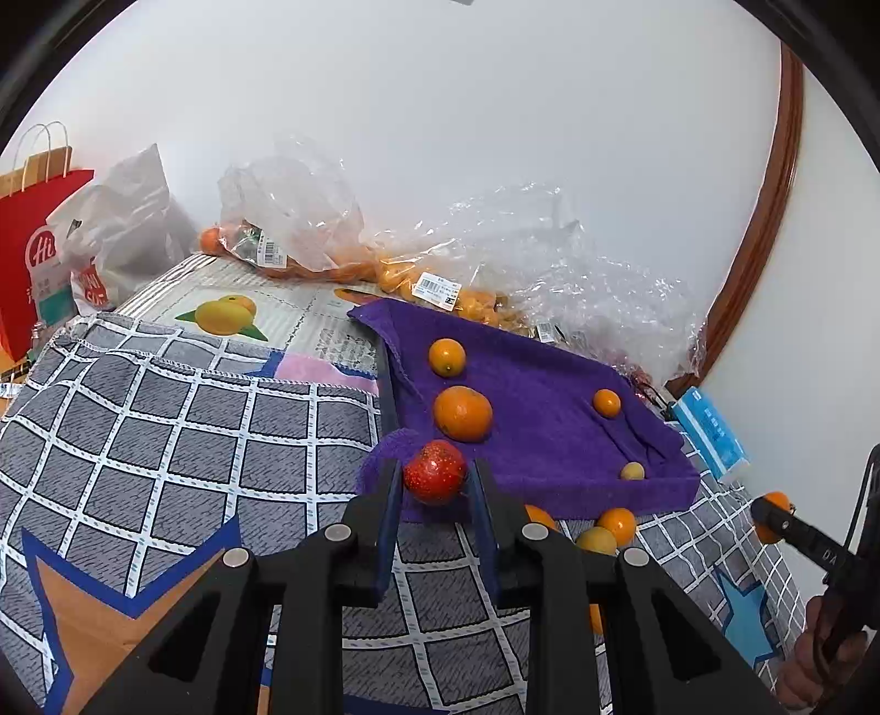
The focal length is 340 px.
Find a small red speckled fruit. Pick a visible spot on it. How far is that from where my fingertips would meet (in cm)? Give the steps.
Where the fingertips would meet: at (434, 471), depth ≈ 13.1 cm
Small red speckled fruit: at (435, 477), depth ≈ 11.6 cm
Ahead = object depth - fingertip depth = 11.6 - 13.1 = -1.5 cm
Right of the fingertips ≈ 0.0 cm
Down from the fingertips ≈ -0.1 cm
Distance = sqrt(ahead^2 + right^2 + down^2) = sqrt((-1.5)^2 + 0.0^2 + (-0.1)^2) = 1.5 cm
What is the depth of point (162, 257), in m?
0.347
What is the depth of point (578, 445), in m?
0.297
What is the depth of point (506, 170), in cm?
42.7
